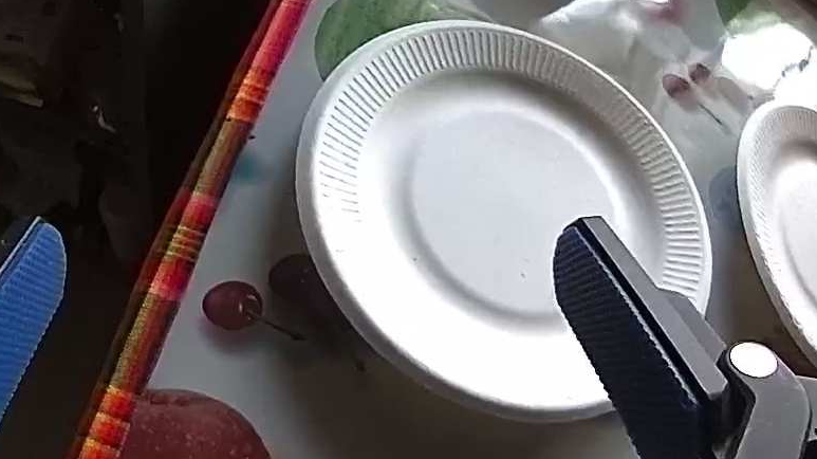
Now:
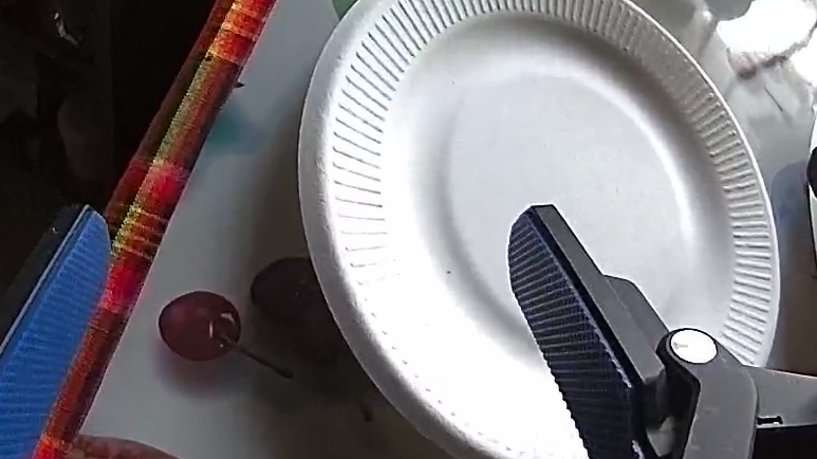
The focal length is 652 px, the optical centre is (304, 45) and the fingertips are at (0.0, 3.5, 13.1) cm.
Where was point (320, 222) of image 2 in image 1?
[315, 226]
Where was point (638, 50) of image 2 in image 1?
[571, 86]
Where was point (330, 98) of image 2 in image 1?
[316, 138]
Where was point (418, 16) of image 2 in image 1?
[381, 75]
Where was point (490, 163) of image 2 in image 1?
[447, 179]
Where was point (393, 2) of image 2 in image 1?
[362, 66]
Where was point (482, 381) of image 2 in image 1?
[449, 337]
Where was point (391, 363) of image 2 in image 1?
[378, 327]
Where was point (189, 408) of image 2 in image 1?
[227, 365]
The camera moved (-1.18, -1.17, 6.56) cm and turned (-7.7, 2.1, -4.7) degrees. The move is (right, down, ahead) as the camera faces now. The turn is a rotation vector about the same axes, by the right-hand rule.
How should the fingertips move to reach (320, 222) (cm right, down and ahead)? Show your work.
In image 1: (315, 226)
Lens distortion: small
With the camera's turn undone = (315, 226) rotated by (7.7, -2.1, 4.7) degrees = (280, 134)
Parallax in y = 134 − 222 = -88 px
Pixels from centre = 134 − 45 = 89 px
Depth = (focal length × move down − pixels from centre × move ahead) ÷ parallax = (652 × (-1.17) − 89 × 6.56) ÷ (-88) = (-762.84 − 583.84) ÷ (-88) = -1346.68 ÷ (-88) = 15.3 cm
Right of the camera = (x − centre x) × depth ÷ focal length = (320 − 304) × 15.3 ÷ 652 = 0.4 cm
Down from the camera = (y − centre y) × depth ÷ focal length = (222 − 45) × 15.3 ÷ 652 = 4.2 cm
Offset = (right, down, depth) − fingertips = (0.4, 4.2, 15.3) − (0.0, 3.5, 13.1) = (0.4, 0.7, 2.2) cm
Is that point where the fingertips would close? no
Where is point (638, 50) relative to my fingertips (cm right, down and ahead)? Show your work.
In image 1: (571, 86)
Lens distortion: too large to triangulate
Estimated depth ≈ 21.8 cm
Right of the camera ≈ 12.4 cm
Down from the camera ≈ 0.2 cm
Offset = (right, down, depth) − fingertips = (12.4, 0.2, 21.8) − (0.0, 3.5, 13.1) = (12.4, -3.3, 8.7) cm
Is that point where the fingertips would close? no
